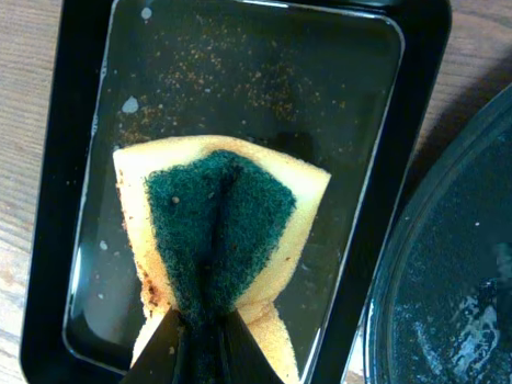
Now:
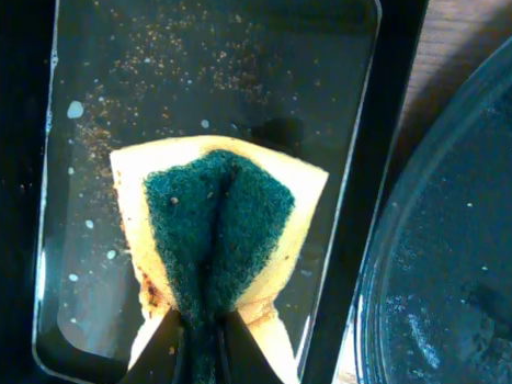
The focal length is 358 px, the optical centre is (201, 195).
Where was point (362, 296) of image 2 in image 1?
[373, 301]
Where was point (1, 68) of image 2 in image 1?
[61, 77]
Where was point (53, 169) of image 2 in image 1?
[94, 169]
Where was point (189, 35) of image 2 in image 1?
[228, 56]
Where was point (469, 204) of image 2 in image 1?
[477, 223]
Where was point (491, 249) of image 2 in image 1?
[495, 266]
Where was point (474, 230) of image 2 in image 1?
[480, 248]
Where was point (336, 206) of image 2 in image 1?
[353, 218]
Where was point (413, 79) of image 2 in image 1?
[432, 106]
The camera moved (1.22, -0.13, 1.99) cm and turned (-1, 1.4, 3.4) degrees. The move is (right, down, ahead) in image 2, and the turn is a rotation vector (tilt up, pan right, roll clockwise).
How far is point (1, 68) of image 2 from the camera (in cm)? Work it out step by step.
Match in image 1: (61, 77)
Lens distortion: small
Without the rotation = (61, 77) rotated by (1, -1.4, -3.4) degrees = (43, 78)
Disparity in x = 43 - 1 = 42 px
Pixels from centre = 43 - 201 = -158 px
Depth = (focal length * move right - pixels from centre * move ahead) / disparity = (358 * 1.22 - (-158) * 1.99) / 42 = (436.76 - (-314.42)) / 42 = 751.18 / 42 = 17.9 cm
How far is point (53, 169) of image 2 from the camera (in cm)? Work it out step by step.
Match in image 1: (94, 169)
Lens distortion: small
Without the rotation = (94, 169) rotated by (1, -1.4, -3.4) degrees = (83, 169)
Disparity in x = 83 - 53 = 30 px
Pixels from centre = 83 - 201 = -118 px
Depth = (focal length * move right - pixels from centre * move ahead) / disparity = (358 * 1.22 - (-118) * 1.99) / 30 = (436.76 - (-234.82)) / 30 = 671.58 / 30 = 22.4 cm
